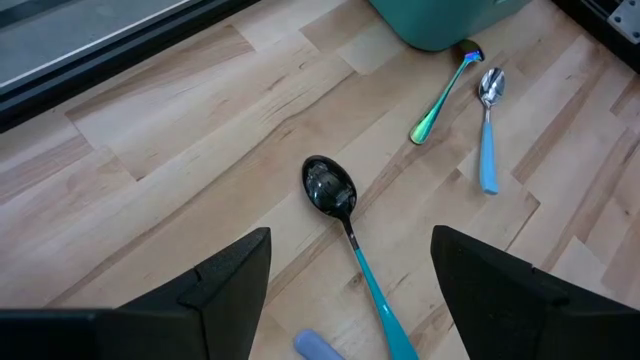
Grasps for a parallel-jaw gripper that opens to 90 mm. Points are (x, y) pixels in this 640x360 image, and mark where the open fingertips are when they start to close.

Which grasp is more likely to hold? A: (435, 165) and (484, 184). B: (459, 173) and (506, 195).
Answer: B

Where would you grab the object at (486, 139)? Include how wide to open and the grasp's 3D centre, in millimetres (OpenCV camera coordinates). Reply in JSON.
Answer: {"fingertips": [[468, 154], [499, 163]], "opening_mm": 35, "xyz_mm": [165, -25, 330]}

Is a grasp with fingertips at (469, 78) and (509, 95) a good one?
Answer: Yes

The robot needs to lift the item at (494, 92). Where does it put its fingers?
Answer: [[470, 80], [507, 98]]

